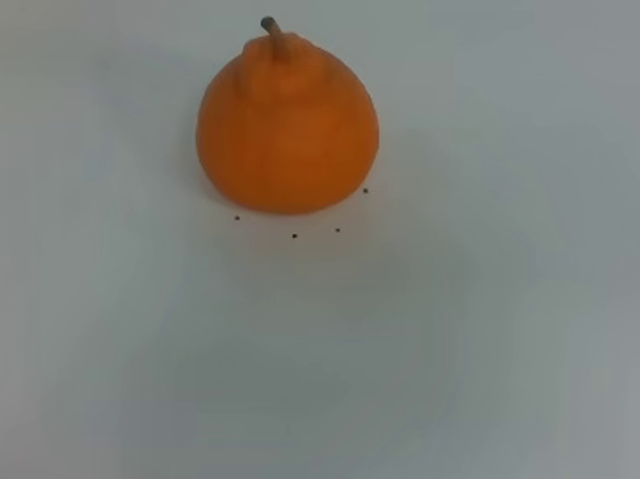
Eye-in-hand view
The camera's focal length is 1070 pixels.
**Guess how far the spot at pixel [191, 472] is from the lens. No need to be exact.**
16 inches

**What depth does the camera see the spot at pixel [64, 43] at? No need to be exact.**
23 inches

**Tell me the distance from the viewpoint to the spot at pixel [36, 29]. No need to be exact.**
23 inches

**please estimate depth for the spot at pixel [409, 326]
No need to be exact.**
18 inches

